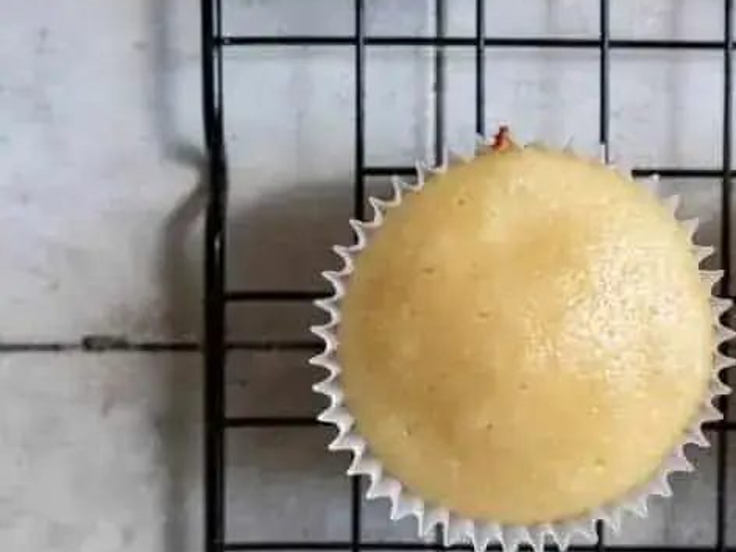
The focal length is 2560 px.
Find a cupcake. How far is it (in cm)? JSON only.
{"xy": [520, 348], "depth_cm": 40.3}
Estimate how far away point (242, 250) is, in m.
0.446
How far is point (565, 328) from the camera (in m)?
0.403
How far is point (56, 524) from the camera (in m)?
0.450
